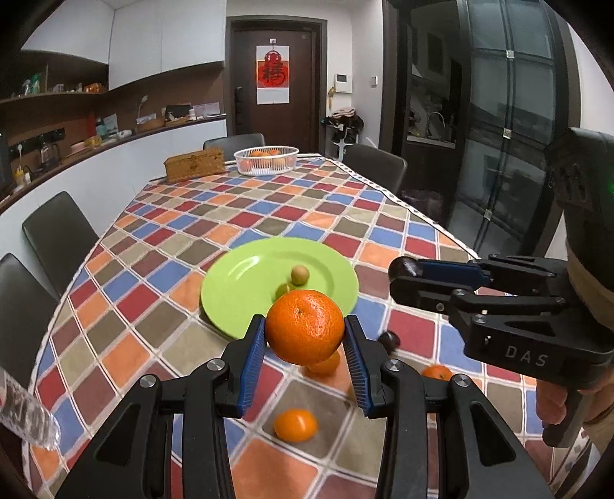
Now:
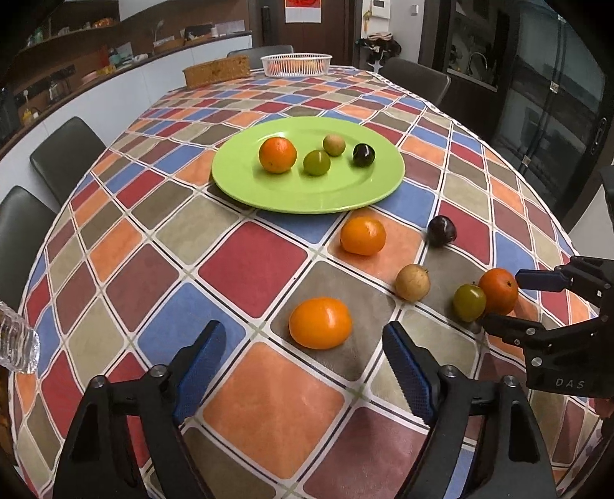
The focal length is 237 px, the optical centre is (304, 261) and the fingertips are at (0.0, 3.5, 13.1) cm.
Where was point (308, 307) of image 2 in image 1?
[286, 415]
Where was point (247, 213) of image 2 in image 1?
[234, 342]
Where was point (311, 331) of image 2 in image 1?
[290, 430]
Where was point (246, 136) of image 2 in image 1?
[226, 263]
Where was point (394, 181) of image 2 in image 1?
[350, 302]
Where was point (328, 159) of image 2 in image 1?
[295, 289]
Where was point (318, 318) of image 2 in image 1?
[294, 421]
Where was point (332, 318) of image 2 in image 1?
[303, 421]
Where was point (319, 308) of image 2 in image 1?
[294, 415]
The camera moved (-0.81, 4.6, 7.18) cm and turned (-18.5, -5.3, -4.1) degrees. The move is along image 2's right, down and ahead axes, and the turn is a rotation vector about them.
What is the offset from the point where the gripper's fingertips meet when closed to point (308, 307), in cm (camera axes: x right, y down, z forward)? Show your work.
Match in image 1: (286, 415)
Lens distortion: too large to triangulate
Depth by eye ≈ 13.4 cm
Right of the camera = (x - centre x) · depth / focal length = (308 - 304) · 13.4 / 237 = 0.2 cm
Down from the camera = (y - centre y) · depth / focal length = (307 - 261) · 13.4 / 237 = 2.6 cm
From the fingertips = (right, down, depth) - fingertips = (0.2, 2.6, 13.4) - (0.0, 3.5, 13.1) = (0.2, -0.9, 0.3) cm
Would the fingertips close on that exact spot? maybe
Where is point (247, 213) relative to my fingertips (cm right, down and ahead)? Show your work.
Match in image 1: (234, 342)
Lens distortion: too large to triangulate
Depth by eye ≈ 21.5 cm
Right of the camera ≈ -5.3 cm
Down from the camera ≈ -4.5 cm
From the fingertips = (right, down, depth) - fingertips = (-5.3, -4.5, 21.5) - (0.0, 3.5, 13.1) = (-5.3, -8.0, 8.4) cm
Would the fingertips close on that exact spot? no
